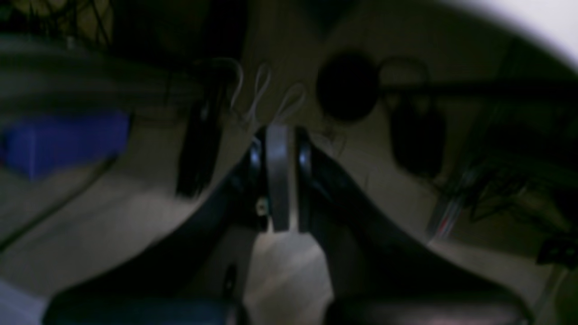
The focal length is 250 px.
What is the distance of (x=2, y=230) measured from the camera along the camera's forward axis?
2.643 feet

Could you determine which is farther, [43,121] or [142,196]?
[142,196]

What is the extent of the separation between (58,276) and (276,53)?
107.6 cm

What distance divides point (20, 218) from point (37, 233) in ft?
0.226

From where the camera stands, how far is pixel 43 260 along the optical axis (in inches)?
33.40

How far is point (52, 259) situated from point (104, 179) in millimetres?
371

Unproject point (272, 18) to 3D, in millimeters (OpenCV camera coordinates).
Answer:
(-44, -372, 635)

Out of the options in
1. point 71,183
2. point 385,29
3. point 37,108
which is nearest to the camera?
point 37,108

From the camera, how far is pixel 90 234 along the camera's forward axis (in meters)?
0.841

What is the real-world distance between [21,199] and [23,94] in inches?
36.04

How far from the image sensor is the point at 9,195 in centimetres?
77.8

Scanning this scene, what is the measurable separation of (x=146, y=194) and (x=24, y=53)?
2.391 feet

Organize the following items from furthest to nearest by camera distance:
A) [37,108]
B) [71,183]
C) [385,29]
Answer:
1. [71,183]
2. [385,29]
3. [37,108]

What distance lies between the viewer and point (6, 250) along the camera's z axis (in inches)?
32.54

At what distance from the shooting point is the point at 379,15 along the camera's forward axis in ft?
1.996

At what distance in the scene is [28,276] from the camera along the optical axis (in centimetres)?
86.0

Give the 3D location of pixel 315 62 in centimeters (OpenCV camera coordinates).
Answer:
(7.0, -26.9, 66.5)

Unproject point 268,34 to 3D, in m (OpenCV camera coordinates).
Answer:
(-0.054, -0.336, 0.643)

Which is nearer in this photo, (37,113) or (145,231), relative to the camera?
(37,113)

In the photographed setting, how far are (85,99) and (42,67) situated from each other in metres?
0.049

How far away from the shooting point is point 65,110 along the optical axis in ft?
0.723

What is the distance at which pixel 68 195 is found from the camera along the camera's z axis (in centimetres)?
79.6

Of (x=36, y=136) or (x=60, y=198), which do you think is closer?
(x=36, y=136)
